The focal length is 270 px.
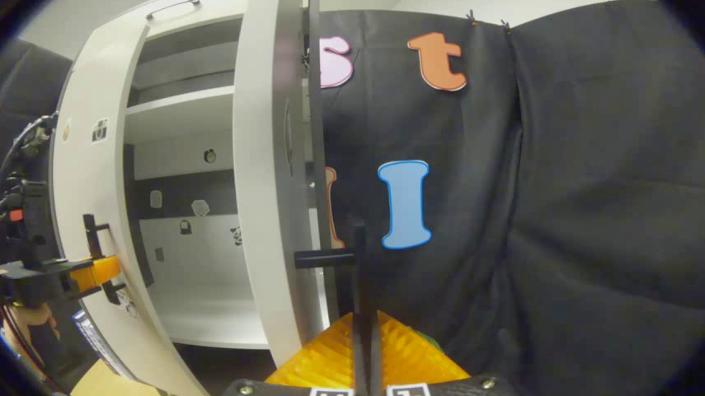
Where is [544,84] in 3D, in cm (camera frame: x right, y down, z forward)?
(62.5, -43.2, 61.9)

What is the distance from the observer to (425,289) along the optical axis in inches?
30.84

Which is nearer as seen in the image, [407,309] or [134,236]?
[134,236]

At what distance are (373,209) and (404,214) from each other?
92 millimetres

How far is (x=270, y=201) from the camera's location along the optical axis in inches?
4.31

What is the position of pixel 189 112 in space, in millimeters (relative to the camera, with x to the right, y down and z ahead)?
(-278, -168, 366)

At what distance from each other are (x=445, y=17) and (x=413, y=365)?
3.672ft

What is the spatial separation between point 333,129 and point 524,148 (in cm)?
61.2

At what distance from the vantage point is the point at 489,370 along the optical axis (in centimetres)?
84.4

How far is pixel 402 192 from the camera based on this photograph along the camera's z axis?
74.8 cm

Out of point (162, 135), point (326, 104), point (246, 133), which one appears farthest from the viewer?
point (326, 104)

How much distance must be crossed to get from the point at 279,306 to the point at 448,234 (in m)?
0.73

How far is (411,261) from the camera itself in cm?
77.8

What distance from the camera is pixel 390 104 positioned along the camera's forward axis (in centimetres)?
72.3

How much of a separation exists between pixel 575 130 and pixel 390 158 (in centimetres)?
58.5

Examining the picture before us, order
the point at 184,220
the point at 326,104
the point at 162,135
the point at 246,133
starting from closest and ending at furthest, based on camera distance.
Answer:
the point at 246,133
the point at 162,135
the point at 184,220
the point at 326,104

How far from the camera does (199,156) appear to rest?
1.736 feet

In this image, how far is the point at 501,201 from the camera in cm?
76.5

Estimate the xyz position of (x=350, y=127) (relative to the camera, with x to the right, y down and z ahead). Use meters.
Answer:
(-0.007, -0.228, 0.723)

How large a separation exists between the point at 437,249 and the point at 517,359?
0.70m

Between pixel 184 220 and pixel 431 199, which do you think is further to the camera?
pixel 431 199

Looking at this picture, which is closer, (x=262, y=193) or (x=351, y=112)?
(x=262, y=193)

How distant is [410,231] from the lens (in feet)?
2.50
